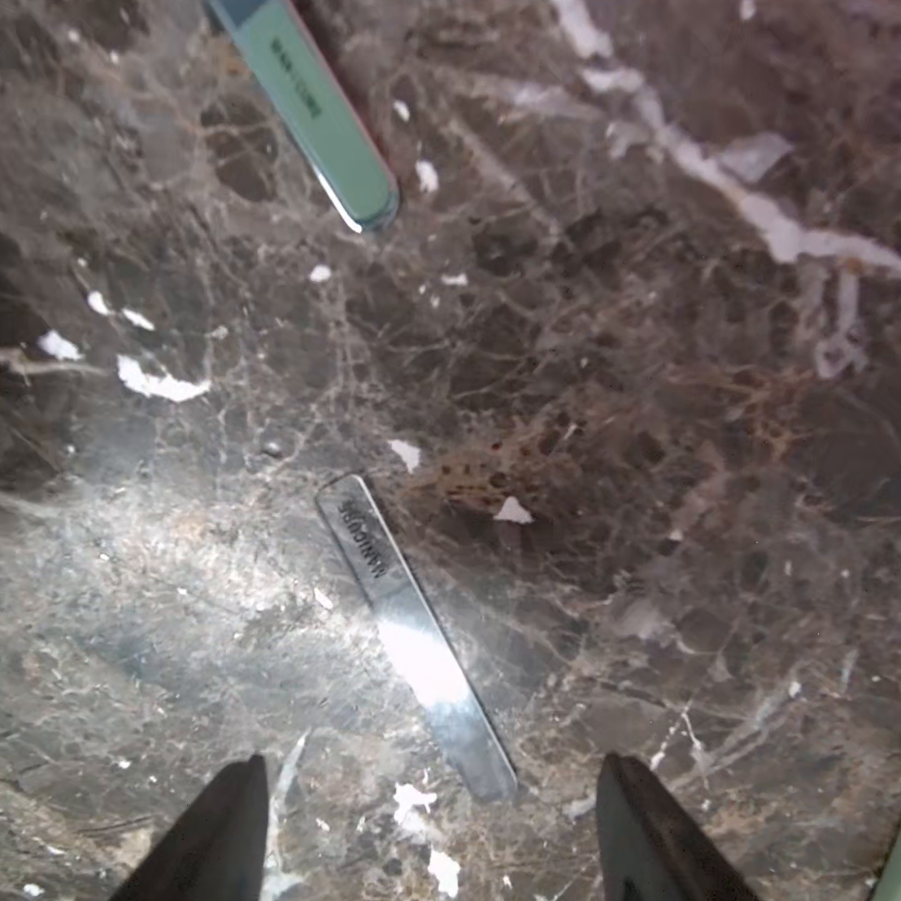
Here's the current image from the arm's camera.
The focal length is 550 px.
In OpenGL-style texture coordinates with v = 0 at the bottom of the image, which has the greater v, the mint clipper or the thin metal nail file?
the mint clipper
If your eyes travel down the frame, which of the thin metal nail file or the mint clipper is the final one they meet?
the thin metal nail file
